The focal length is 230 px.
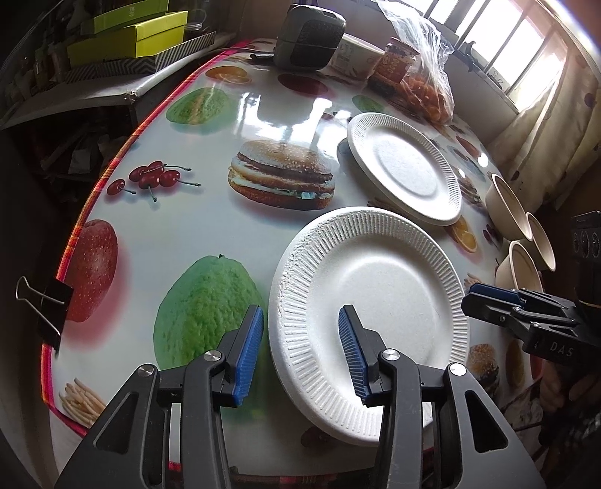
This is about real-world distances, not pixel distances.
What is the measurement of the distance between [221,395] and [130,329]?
0.305ft

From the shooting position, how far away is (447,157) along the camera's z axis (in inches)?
12.94

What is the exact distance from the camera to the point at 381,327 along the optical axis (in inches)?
5.94

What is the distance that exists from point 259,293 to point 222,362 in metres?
0.072

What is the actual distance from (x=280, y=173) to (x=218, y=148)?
0.212ft

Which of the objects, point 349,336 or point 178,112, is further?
point 178,112

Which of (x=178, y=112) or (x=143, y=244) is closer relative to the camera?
(x=143, y=244)

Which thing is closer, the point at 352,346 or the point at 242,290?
the point at 352,346

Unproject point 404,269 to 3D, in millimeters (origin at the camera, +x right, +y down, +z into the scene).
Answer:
(87, 14, 176)

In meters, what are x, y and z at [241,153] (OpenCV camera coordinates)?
(-0.053, -0.090, 0.193)

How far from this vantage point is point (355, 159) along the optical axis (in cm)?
23.3

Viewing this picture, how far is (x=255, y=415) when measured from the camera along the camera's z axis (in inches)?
4.36

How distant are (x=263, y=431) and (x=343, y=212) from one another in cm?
15.6

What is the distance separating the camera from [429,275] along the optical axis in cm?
17.7

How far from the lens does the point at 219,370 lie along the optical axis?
73mm

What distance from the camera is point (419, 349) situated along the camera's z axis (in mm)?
150

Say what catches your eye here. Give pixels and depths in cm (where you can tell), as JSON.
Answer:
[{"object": "binder clip", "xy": [48, 309]}, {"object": "paper cup", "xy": [352, 52]}, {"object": "white ribbed paper plate", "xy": [375, 293], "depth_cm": 16.1}]

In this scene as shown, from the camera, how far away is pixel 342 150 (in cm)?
23.4
